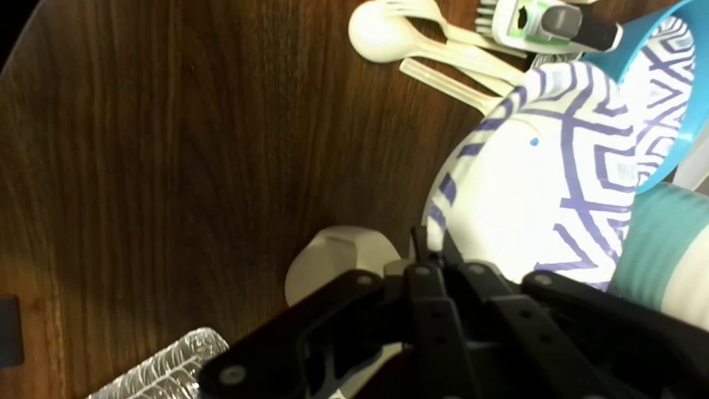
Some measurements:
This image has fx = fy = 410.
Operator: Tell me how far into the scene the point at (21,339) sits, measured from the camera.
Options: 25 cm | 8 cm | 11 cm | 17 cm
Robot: 25 cm
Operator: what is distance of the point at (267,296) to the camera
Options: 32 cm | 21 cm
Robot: 32 cm
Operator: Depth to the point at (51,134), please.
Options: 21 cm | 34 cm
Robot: 21 cm
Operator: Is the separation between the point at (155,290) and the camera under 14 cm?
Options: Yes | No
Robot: No
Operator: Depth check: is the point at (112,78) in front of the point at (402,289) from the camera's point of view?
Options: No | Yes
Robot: No
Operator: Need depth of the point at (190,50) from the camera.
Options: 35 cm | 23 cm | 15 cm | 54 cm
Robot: 23 cm
